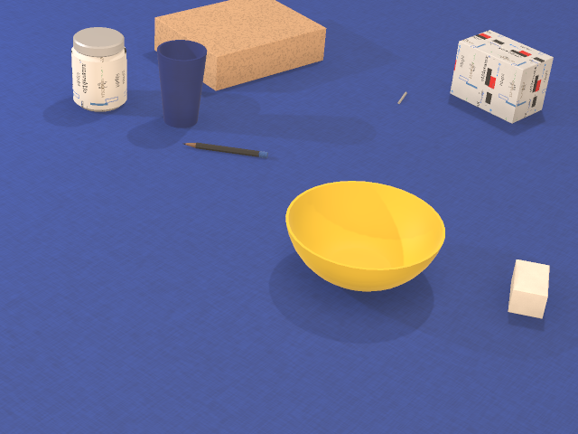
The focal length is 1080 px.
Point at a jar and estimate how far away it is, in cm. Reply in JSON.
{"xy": [99, 69], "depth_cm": 143.8}
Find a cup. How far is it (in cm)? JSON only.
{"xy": [181, 80], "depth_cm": 141.1}
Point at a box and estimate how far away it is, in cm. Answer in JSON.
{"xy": [500, 76], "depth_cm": 152.2}
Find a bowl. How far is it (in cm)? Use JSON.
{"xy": [364, 234], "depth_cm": 125.3}
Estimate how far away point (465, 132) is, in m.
1.505
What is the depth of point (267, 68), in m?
1.600
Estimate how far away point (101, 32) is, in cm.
146.5
